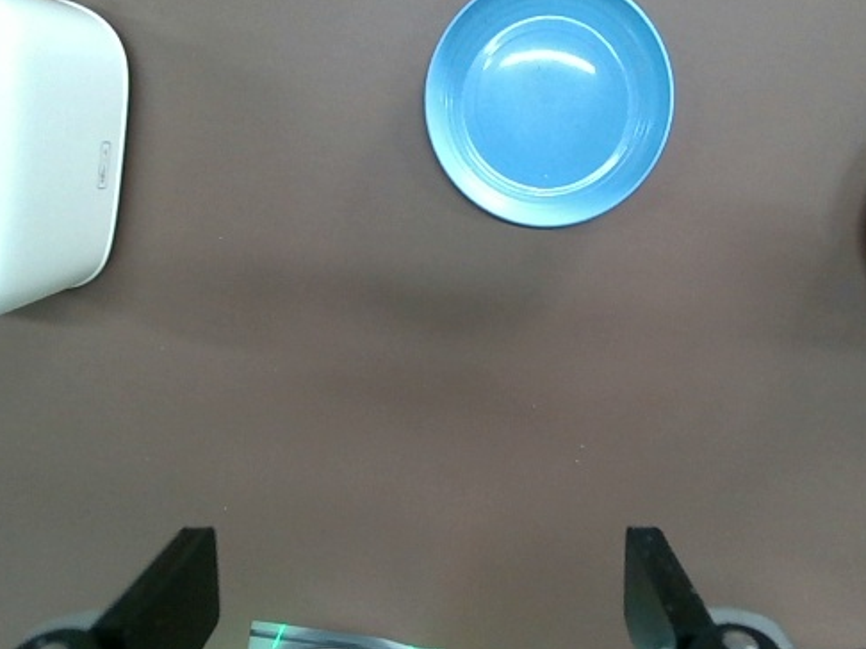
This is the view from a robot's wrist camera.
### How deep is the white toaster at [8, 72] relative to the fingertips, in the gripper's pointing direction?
26.9 centimetres along the approach axis.

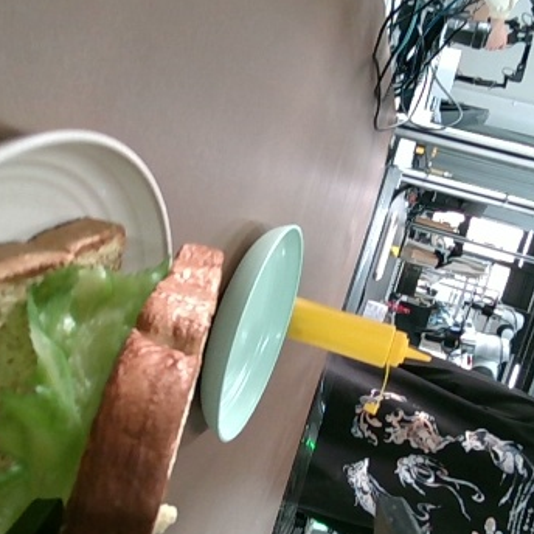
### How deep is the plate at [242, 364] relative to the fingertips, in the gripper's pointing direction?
40.7 centimetres along the approach axis.

